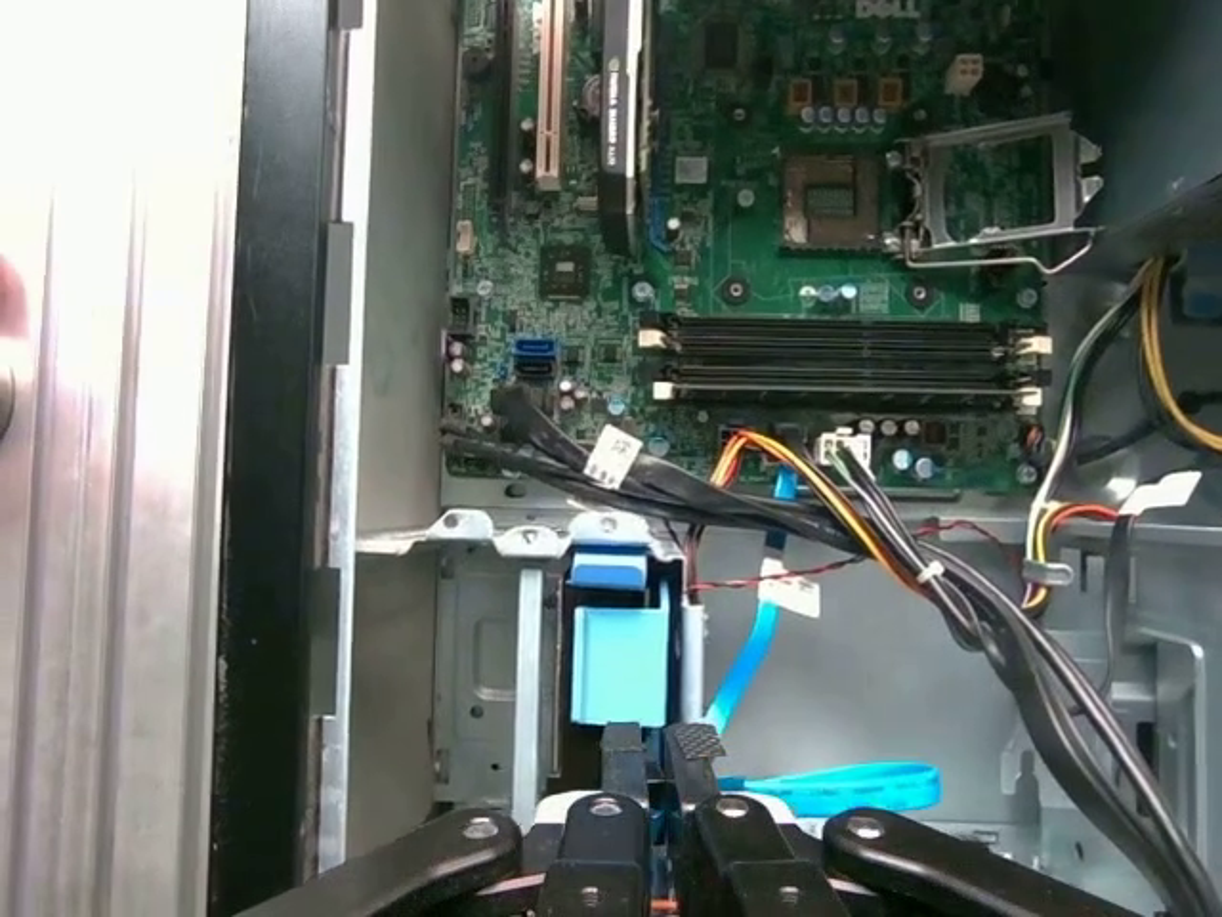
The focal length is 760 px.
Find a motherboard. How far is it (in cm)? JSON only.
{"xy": [783, 218], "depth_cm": 31.2}
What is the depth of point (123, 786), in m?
0.336
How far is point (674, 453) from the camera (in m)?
0.311
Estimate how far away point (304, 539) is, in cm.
15.9
